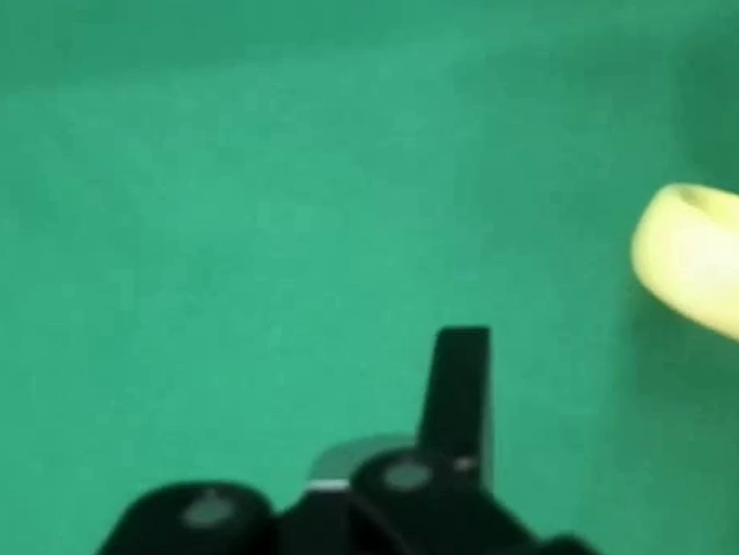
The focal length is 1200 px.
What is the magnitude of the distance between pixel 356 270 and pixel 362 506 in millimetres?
141

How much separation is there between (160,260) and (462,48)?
8.1 cm

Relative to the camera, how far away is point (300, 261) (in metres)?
0.259

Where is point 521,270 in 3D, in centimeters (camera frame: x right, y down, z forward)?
(3.2, -0.2, 24.7)

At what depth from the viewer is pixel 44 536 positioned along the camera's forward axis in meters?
0.289

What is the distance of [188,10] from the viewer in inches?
10.04

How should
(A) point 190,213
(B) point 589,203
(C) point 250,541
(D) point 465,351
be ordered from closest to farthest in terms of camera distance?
(C) point 250,541 → (D) point 465,351 → (B) point 589,203 → (A) point 190,213

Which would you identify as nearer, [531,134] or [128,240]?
[531,134]

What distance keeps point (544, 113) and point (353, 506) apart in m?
0.138

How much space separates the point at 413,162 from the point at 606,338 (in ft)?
0.178

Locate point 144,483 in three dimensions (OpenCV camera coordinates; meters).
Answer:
(-0.049, 0.046, 0.280)

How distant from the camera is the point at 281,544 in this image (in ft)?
0.387

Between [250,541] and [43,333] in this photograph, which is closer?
[250,541]

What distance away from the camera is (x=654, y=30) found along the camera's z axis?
9.06 inches

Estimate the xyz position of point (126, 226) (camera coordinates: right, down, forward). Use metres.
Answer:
(-0.051, -0.011, 0.268)

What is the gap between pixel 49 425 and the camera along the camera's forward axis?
28.3cm

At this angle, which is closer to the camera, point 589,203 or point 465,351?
point 465,351

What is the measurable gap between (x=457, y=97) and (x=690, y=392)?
0.078 m

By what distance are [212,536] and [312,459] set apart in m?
0.157

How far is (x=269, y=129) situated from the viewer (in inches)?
10.05

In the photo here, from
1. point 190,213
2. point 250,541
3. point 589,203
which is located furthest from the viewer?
point 190,213

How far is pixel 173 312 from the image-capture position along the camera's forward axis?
0.883 ft

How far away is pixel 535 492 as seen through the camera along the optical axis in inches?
10.07
